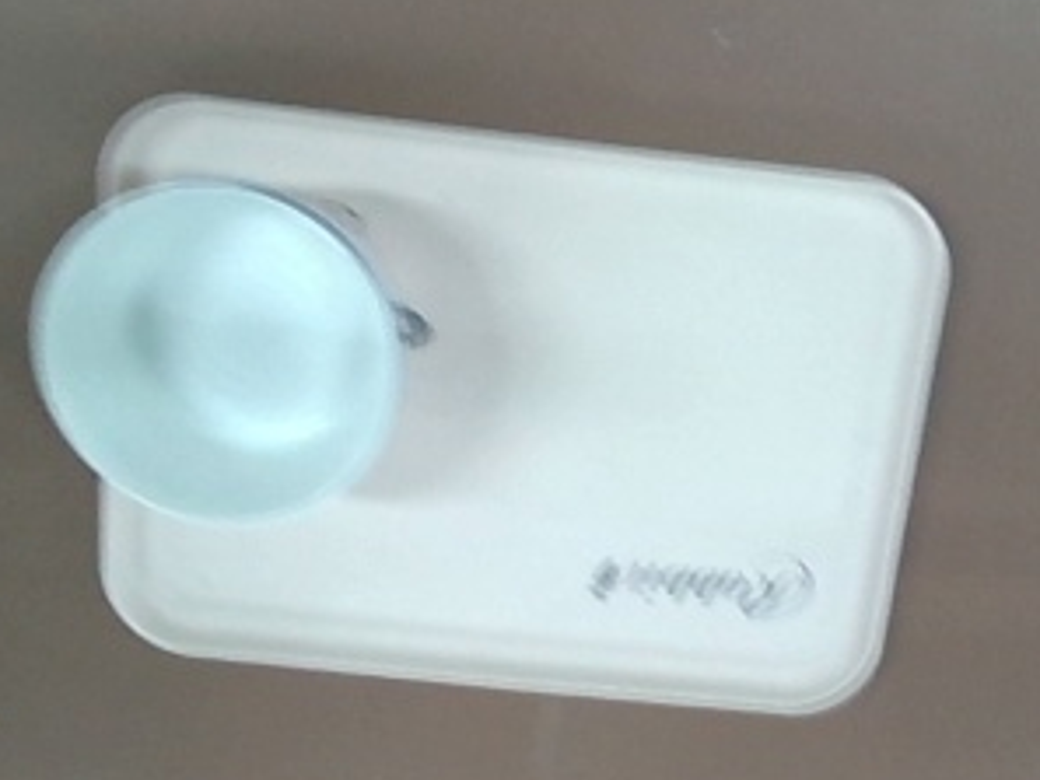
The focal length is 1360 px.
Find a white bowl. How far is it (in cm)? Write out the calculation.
Pixel: (211, 330)
Opposite edges: (33, 351), (400, 351)
Size in the image = 400 - 33 = 367 px
True size ≈ 12.1 cm
Distance from the camera = focal length · true size / size in the image = 1360 · 12.1 / 367 = 44.8 cm
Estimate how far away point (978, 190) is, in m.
0.506
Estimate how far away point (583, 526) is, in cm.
53.6
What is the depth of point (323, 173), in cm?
49.4
